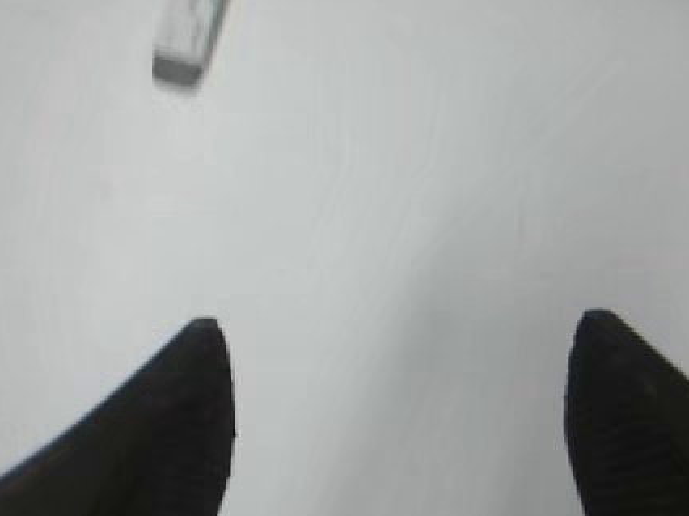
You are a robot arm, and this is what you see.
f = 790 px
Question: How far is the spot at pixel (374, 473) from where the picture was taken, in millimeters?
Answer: approximately 278 mm

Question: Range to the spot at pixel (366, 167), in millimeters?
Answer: approximately 280 mm

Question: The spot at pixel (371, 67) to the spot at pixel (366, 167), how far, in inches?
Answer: approximately 1.4 in

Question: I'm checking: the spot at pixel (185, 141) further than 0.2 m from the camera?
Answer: yep

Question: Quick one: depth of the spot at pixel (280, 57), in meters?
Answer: approximately 0.280 m

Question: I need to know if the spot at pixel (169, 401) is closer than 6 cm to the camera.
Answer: nope

